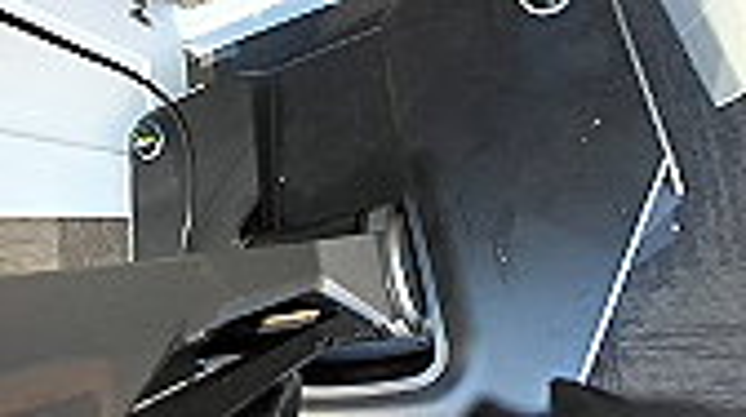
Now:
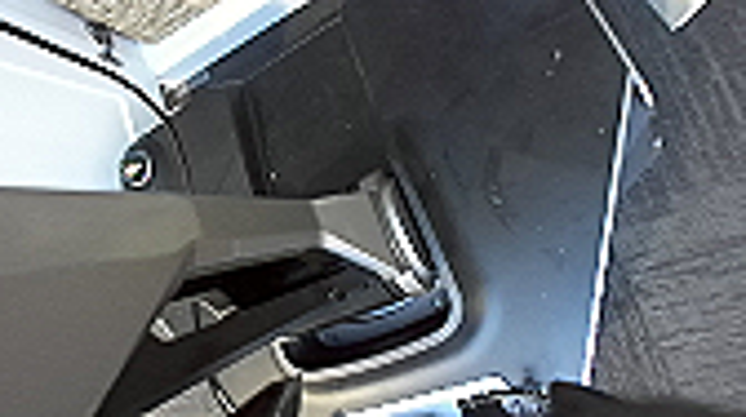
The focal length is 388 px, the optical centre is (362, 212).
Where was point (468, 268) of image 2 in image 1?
[460, 318]
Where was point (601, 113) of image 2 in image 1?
[627, 193]
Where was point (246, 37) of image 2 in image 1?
[280, 19]
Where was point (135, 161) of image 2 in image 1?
[148, 135]
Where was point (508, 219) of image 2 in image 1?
[510, 279]
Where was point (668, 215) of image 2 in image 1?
[669, 288]
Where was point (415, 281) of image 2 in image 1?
[406, 328]
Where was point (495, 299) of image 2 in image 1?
[481, 354]
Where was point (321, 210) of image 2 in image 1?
[325, 252]
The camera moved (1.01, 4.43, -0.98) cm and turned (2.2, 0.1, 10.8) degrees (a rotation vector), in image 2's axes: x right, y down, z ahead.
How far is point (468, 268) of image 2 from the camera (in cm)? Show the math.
Match in image 1: (460, 318)
Lens distortion: small
With the camera's turn undone = (460, 318) rotated by (-2.2, -0.1, -10.8) degrees = (480, 314)
Disparity in y = 314 - 268 = 46 px
Pixels from centre = 314 - 212 = 102 px
Depth = (focal length * move down - pixels from centre * move ahead) / disparity = (388 * 4.43 - 102 * (-0.98)) / 46 = (1718.84 - (-99.96)) / 46 = 1818.8 / 46 = 39.5 cm
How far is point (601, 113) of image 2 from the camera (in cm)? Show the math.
Match in image 1: (627, 193)
Lens distortion: small
With the camera's turn undone = (627, 193) rotated by (-2.2, -0.1, -10.8) degrees = (618, 159)
Disparity in y = 159 - 113 = 46 px
Pixels from centre = 159 - 212 = -53 px
Depth = (focal length * move down - pixels from centre * move ahead) / disparity = (388 * 4.43 - (-53) * (-0.98)) / 46 = (1718.84 - 51.94) / 46 = 1666.9 / 46 = 36.2 cm
